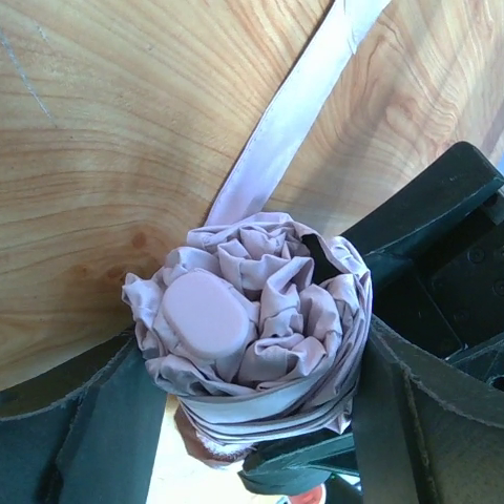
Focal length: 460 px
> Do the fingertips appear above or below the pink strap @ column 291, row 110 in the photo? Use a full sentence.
The fingertips appear below the pink strap @ column 291, row 110 in the photo.
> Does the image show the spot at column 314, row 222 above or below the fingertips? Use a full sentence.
In the image, the spot at column 314, row 222 is above the fingertips.
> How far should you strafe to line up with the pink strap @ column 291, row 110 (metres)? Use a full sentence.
To be in line with the pink strap @ column 291, row 110, the fingertips should slide 0.013 m to the right.
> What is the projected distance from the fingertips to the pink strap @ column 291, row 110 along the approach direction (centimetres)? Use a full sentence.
Moving straight along its axis, the tool tip reaches the level of the pink strap @ column 291, row 110 after 5.8 cm.
